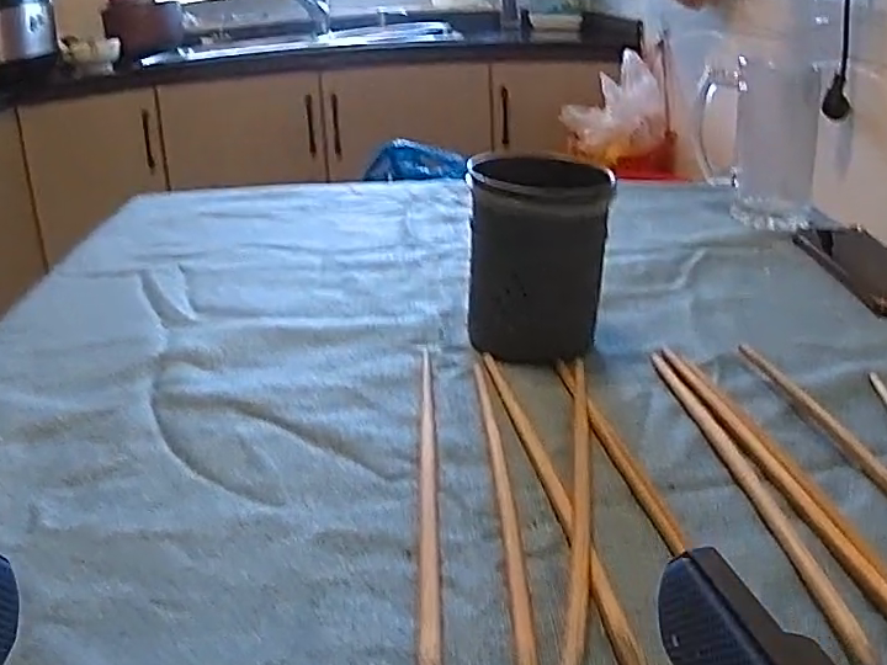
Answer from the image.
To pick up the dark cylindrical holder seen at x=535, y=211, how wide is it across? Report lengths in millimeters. 71
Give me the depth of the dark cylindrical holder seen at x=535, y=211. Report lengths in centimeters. 36.7
